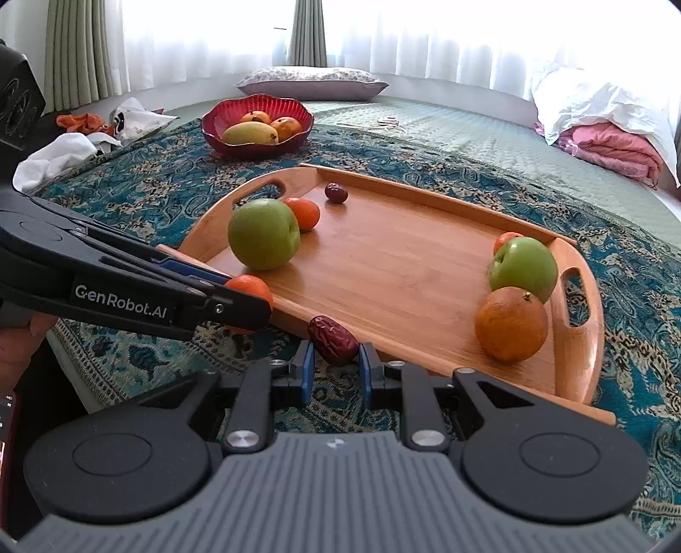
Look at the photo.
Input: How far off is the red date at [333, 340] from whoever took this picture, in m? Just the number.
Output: 0.15
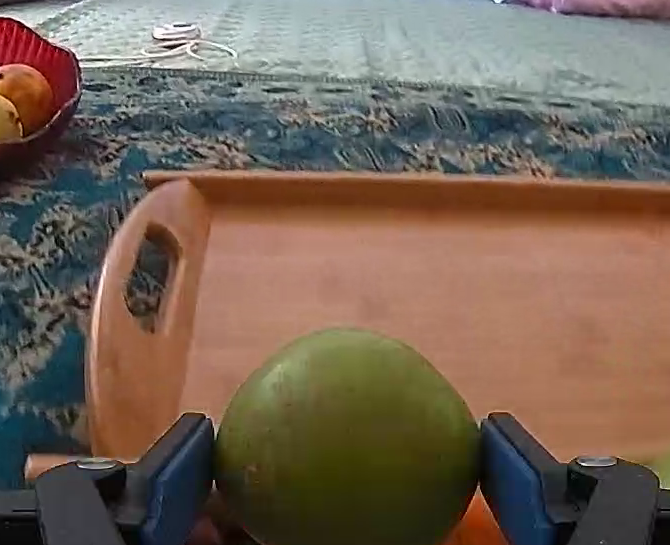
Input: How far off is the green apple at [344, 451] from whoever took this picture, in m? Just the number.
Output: 0.13
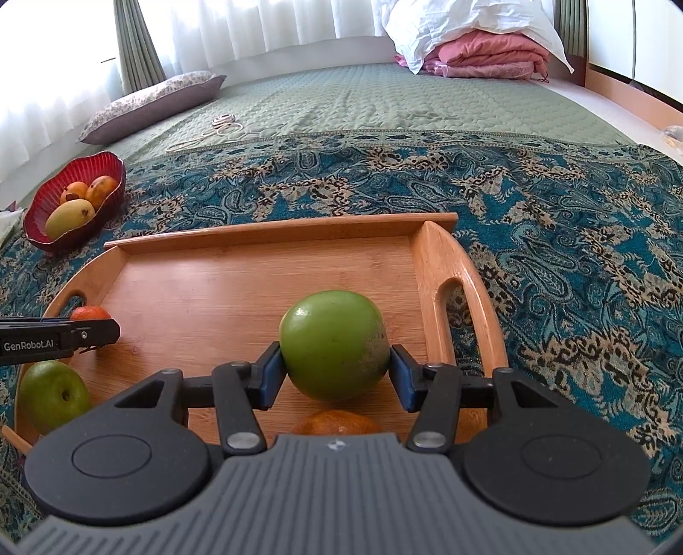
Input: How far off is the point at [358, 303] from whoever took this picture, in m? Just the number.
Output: 0.13
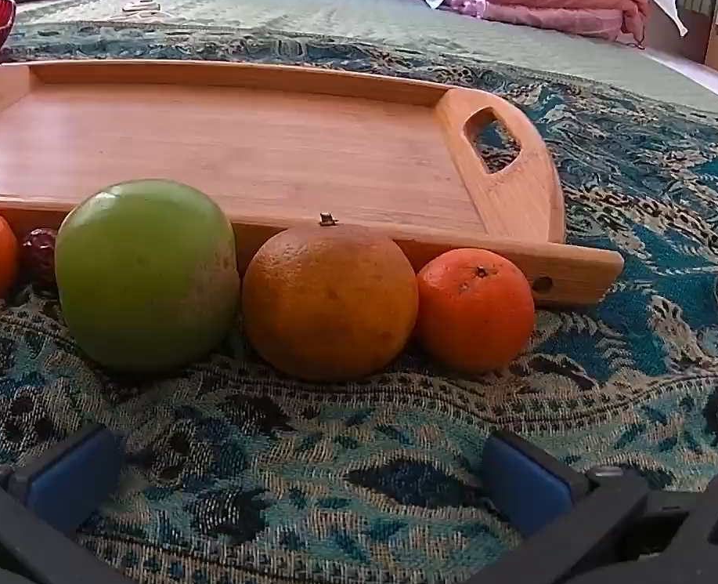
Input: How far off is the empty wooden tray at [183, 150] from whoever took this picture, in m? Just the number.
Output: 0.29
